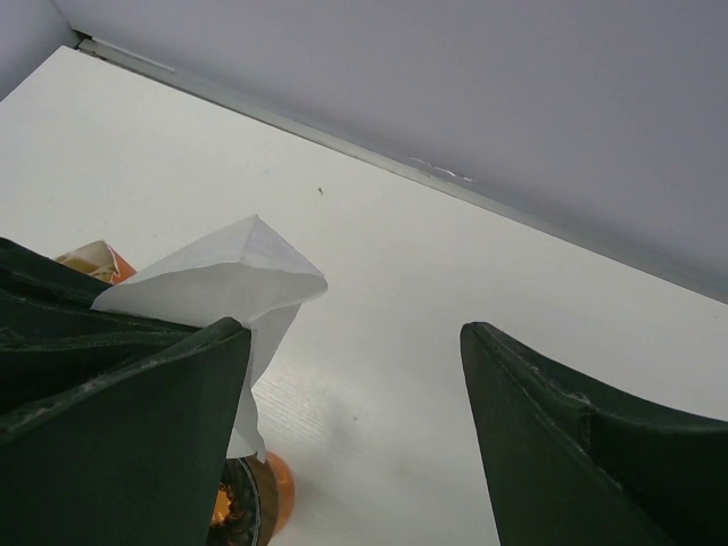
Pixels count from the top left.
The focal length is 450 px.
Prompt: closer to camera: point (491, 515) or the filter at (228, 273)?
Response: The filter at (228, 273) is nearer the lens.

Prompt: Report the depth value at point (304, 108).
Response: The camera is 66.1 centimetres from point (304, 108).

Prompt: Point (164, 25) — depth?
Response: I'd estimate 65.0 centimetres.

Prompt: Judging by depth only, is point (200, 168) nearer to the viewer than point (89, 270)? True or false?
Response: False

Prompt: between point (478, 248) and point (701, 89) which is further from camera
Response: Point (478, 248).

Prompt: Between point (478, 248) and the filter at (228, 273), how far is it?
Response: I get 48.8 centimetres.

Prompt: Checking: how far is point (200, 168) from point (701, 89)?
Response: approx 58.1 centimetres

